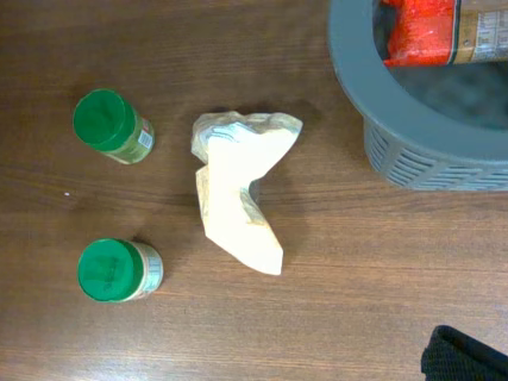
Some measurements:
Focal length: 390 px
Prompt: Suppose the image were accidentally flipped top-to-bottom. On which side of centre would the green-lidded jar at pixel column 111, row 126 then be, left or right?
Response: left

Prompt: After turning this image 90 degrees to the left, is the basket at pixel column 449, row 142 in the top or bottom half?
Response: top

